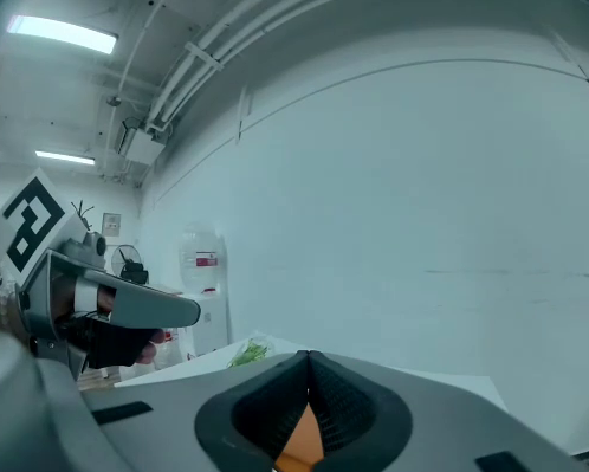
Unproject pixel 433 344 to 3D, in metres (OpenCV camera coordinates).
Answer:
(0.530, 0.399, 0.485)

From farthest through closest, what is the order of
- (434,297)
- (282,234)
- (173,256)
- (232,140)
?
(173,256), (232,140), (282,234), (434,297)

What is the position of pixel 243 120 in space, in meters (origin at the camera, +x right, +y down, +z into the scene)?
(-0.435, -0.980, 1.392)

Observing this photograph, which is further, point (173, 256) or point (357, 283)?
point (173, 256)

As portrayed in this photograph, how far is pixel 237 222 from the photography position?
122.8 cm

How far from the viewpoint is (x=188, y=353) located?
99.4 centimetres

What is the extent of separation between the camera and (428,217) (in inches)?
23.07

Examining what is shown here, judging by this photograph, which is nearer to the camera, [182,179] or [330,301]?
[330,301]

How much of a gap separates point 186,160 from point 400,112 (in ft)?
7.36

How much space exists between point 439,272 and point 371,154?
1.904 ft

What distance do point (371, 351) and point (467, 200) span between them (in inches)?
28.59

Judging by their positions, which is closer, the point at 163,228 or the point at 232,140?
the point at 232,140

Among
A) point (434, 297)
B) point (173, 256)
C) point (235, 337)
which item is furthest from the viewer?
point (173, 256)

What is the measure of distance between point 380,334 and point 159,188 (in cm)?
344.6

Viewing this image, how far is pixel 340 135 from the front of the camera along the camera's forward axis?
2.830 feet

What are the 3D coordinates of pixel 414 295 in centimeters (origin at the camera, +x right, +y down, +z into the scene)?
(45.8, 21.5, 57.0)

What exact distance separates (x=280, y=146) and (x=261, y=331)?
1.15 m

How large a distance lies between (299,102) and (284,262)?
1.03 m

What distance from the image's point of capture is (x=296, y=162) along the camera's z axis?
3.275 ft

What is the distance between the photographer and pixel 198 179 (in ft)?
5.61

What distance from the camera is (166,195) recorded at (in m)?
2.31

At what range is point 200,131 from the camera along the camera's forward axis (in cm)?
188.8

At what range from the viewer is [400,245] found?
634 mm
